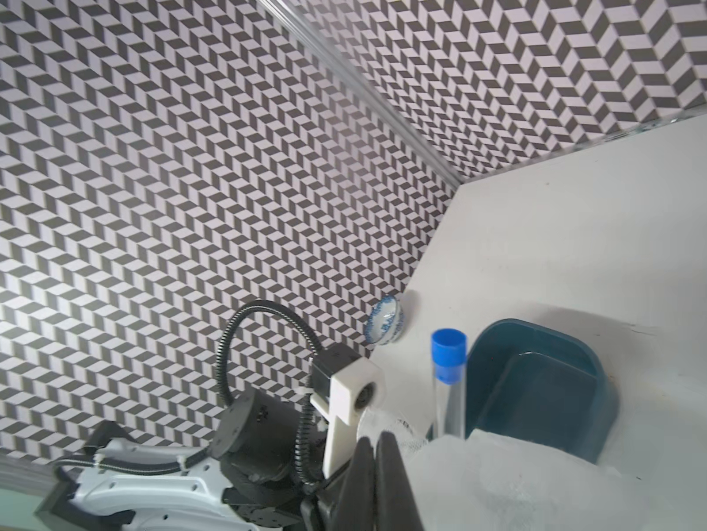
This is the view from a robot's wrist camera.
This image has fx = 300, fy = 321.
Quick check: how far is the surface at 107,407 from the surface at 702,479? 87.0 cm
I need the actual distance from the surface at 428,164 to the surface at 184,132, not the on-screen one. 58.3 cm
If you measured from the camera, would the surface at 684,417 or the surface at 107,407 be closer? the surface at 684,417
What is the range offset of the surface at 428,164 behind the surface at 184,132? 19.8 cm
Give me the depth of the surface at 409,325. 66.5 cm
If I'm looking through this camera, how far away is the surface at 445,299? 60.3 cm
